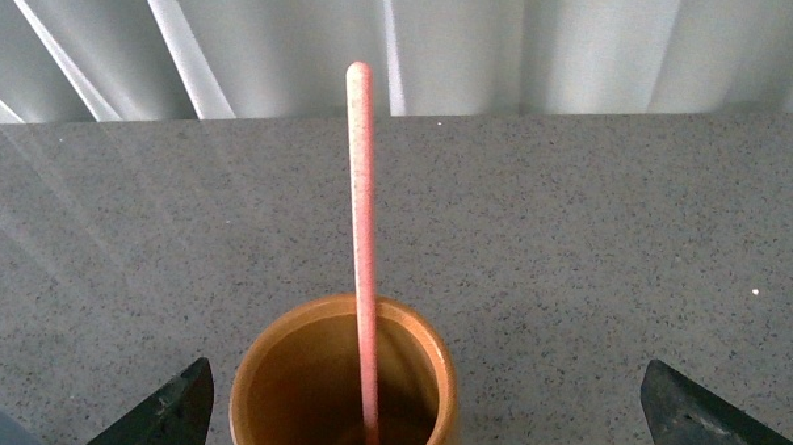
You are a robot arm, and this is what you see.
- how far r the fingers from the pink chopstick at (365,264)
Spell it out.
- ninety-three millimetres
